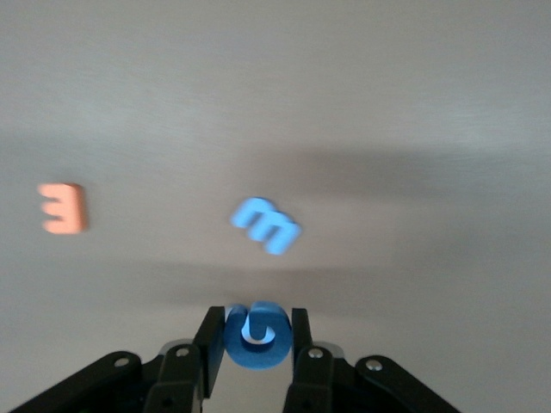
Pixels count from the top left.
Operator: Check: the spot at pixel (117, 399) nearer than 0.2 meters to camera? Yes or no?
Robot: yes
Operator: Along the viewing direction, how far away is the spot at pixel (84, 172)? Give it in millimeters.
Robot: 211 millimeters
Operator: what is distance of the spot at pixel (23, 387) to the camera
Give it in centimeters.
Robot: 24.0 centimeters
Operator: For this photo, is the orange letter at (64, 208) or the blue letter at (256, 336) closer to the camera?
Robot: the blue letter
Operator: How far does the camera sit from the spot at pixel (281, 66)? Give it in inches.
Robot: 7.8 inches
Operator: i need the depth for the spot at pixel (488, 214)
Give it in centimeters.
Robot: 21.4 centimeters
